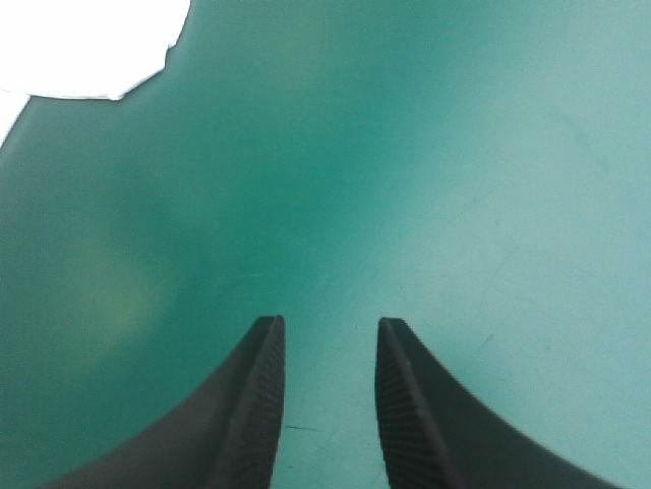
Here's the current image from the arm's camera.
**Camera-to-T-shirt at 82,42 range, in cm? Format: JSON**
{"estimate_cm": 45.9}

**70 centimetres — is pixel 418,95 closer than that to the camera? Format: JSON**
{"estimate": true}

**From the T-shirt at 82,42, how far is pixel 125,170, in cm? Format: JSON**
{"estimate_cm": 13.1}

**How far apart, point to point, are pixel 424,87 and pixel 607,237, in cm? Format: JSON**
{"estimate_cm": 16.9}

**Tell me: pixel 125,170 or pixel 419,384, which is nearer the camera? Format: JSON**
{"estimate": "pixel 419,384"}

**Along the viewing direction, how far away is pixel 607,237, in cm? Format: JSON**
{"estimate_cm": 33.4}

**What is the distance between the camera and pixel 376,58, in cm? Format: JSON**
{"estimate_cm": 41.0}

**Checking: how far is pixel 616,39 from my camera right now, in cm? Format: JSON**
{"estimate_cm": 37.1}

